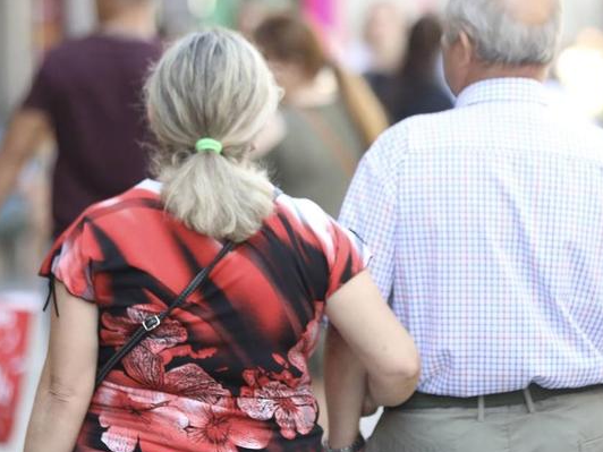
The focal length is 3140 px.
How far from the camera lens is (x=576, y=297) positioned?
249 inches

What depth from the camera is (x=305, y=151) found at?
36.0 ft

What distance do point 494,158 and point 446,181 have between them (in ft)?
0.37

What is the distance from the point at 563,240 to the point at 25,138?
16.0 feet

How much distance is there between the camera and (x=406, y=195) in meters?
6.29

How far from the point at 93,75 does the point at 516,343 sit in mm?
4730

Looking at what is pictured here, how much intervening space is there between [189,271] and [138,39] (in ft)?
17.6

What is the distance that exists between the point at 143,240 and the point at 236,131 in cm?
29

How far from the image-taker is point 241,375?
5862 millimetres

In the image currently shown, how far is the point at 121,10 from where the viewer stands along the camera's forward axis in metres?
11.1

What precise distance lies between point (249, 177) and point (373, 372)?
1.59ft

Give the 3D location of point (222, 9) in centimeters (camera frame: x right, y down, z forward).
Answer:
(-123, -339, 4920)

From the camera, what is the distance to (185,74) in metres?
5.88

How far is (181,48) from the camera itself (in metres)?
5.97

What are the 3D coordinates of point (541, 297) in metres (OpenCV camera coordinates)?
(0.48, 0.14, 6.27)

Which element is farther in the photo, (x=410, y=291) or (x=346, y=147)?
(x=346, y=147)

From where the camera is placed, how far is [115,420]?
5.94 meters

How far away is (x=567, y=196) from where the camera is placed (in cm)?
628

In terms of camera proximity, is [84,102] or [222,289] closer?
[222,289]

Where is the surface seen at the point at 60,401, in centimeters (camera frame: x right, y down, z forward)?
(-45, 33, 593)

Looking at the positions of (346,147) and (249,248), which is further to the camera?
(346,147)
